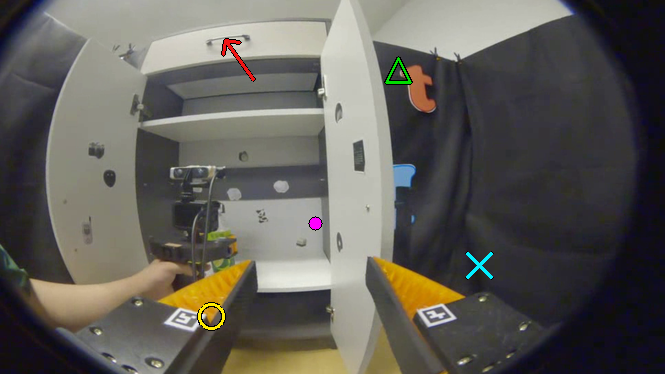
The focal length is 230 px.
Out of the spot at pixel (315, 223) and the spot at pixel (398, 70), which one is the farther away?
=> the spot at pixel (398, 70)
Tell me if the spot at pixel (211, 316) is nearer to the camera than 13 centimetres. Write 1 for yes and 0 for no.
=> 1
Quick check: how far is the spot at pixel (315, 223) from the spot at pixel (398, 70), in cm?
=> 85.2 centimetres
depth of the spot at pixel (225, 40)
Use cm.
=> 38.6 centimetres
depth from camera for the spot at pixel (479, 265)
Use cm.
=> 90.9 centimetres
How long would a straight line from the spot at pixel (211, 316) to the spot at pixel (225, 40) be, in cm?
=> 61.4 centimetres
